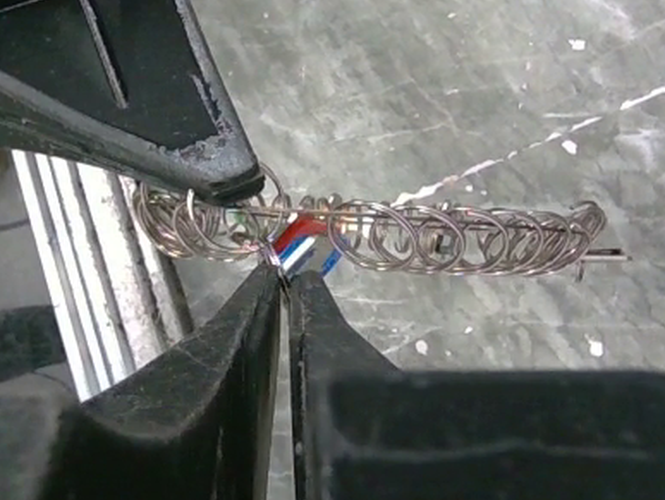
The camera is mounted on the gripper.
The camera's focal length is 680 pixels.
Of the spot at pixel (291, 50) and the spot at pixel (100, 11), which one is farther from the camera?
spot at pixel (291, 50)
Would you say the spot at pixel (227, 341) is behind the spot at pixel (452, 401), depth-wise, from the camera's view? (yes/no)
Yes.
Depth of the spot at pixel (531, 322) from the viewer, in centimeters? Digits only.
38.5
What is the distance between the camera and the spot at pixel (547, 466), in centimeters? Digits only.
3.6
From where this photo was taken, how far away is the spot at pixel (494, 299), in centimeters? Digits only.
39.1
